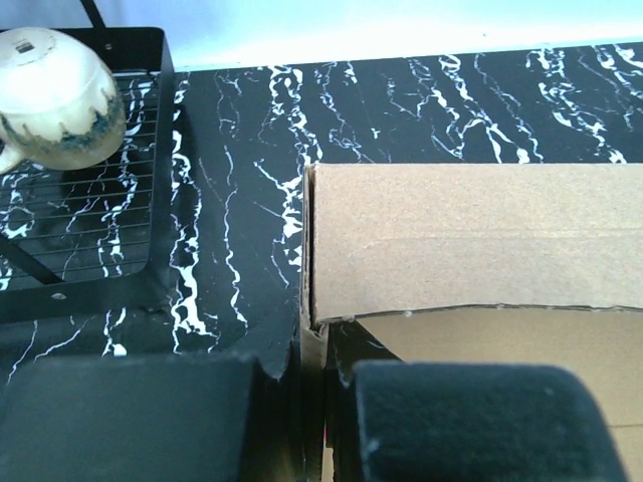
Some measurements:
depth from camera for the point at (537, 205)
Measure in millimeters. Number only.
102
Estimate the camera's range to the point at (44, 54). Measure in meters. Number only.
0.285
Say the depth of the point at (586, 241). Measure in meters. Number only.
0.094
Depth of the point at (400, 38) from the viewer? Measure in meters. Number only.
0.503
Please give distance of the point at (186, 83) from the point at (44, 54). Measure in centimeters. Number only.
17.9
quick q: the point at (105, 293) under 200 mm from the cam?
No.
